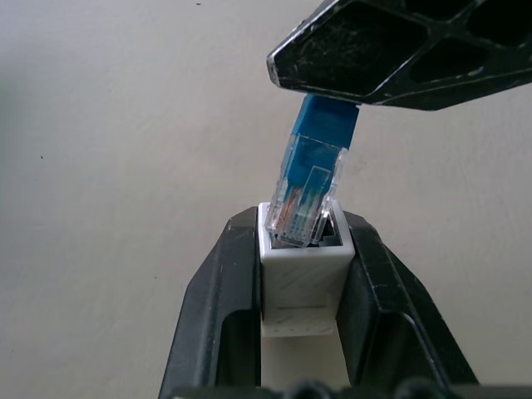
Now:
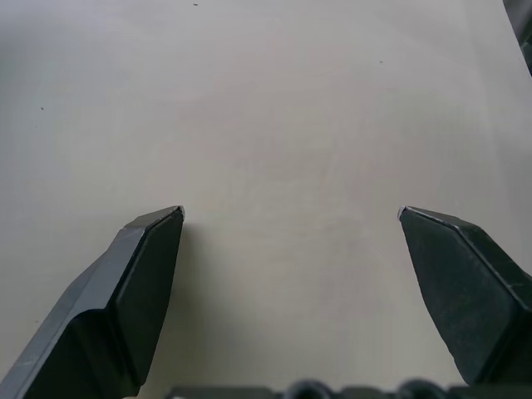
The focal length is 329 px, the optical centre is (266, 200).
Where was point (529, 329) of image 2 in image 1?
on the gripper
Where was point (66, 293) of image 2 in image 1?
on the gripper
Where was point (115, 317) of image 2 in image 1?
on the gripper
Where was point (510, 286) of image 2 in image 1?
on the gripper
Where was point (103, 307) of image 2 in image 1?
on the gripper
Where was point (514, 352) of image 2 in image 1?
on the gripper
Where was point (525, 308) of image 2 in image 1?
on the gripper
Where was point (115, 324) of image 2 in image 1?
on the gripper
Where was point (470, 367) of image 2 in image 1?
on the gripper
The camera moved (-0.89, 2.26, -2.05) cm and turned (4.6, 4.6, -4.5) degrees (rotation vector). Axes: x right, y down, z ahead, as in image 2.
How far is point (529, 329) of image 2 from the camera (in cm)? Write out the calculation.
In image 1: it moves with the camera, so can't triangulate
Depth by eye ≈ 5.9 cm
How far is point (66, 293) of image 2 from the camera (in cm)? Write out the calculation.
In image 1: it moves with the camera, so can't triangulate
Depth by eye ≈ 6.2 cm
